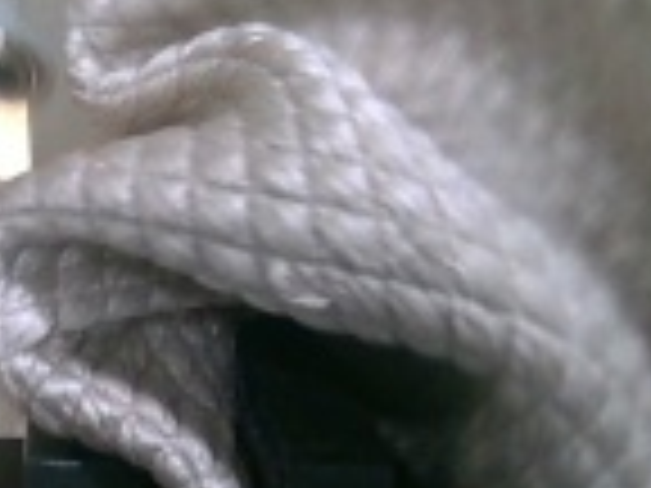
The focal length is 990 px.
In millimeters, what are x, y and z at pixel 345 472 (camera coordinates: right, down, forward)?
(1, 18, 80)

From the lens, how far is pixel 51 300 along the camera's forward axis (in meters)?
0.084

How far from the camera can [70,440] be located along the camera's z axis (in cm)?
7.9

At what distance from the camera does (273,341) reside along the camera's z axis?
0.305ft

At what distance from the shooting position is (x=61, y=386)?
0.263 feet

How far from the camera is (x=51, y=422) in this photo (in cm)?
7.9

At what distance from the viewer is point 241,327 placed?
0.304 ft

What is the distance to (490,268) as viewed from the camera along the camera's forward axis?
0.081 metres

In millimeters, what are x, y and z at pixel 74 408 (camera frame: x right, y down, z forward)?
(-21, 14, 79)

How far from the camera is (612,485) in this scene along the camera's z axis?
0.084 m

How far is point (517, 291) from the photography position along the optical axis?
0.267ft
